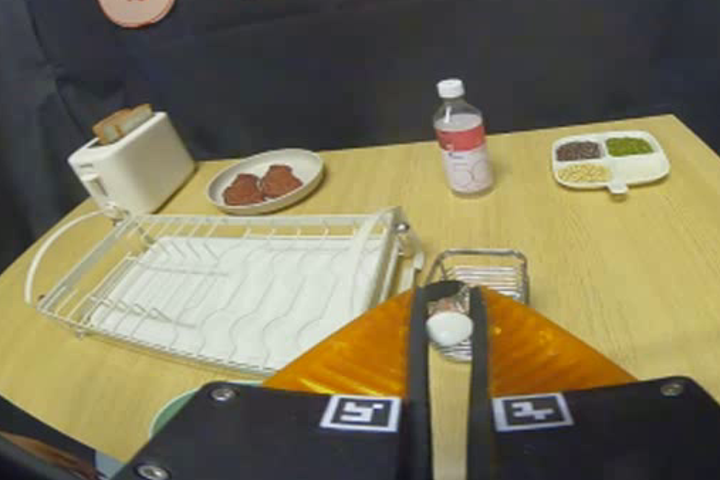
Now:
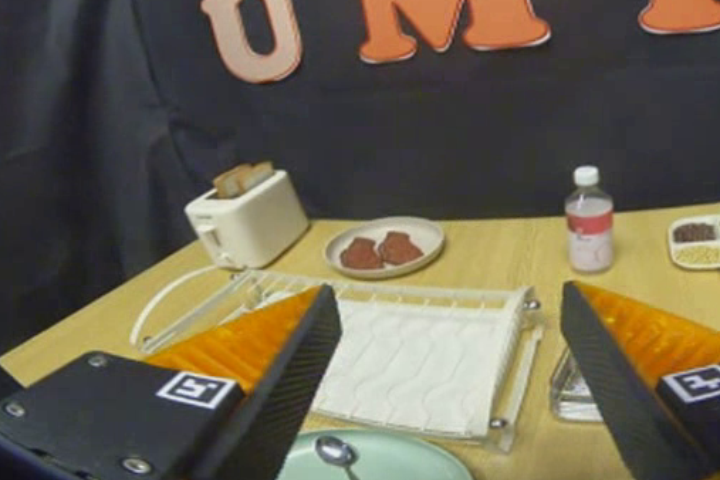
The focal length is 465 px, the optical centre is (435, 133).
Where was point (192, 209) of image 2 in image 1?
[75, 159]
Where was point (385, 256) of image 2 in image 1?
[266, 190]
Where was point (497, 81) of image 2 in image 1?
[369, 6]
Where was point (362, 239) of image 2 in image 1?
[245, 175]
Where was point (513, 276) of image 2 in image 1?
[392, 200]
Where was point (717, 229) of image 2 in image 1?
[602, 147]
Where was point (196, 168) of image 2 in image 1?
[85, 121]
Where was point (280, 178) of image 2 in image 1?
[159, 120]
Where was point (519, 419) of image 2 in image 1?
hidden
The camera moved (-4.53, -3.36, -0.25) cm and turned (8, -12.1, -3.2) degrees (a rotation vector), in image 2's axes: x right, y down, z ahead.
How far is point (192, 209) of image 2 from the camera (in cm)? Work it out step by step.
In image 1: (75, 159)
Lens distortion: too large to triangulate
Depth by eye: about 69.1 cm
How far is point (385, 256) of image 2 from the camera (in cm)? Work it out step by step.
In image 1: (266, 190)
Lens distortion: too large to triangulate
Depth by eye: about 70.3 cm
